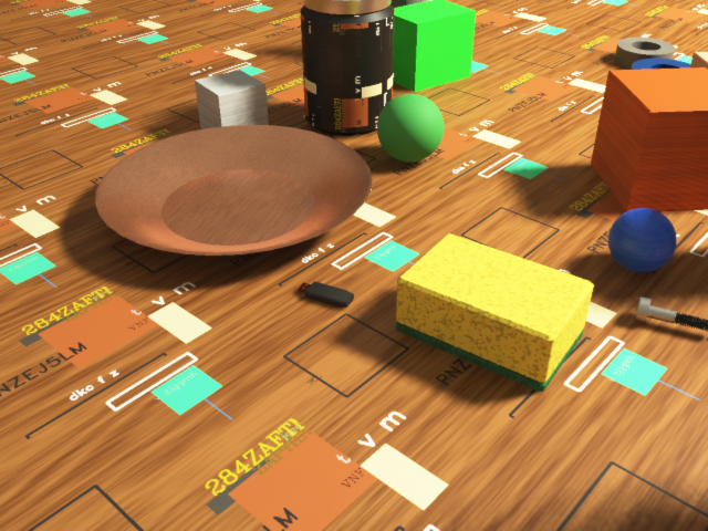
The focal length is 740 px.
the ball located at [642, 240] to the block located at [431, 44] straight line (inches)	14.4
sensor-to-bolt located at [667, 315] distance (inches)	17.5
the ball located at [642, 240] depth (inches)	18.6
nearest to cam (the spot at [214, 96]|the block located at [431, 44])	spot at [214, 96]
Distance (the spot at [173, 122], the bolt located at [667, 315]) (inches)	18.9
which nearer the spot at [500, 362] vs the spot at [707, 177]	spot at [500, 362]
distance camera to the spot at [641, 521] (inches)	13.3
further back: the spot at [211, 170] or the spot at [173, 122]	spot at [173, 122]
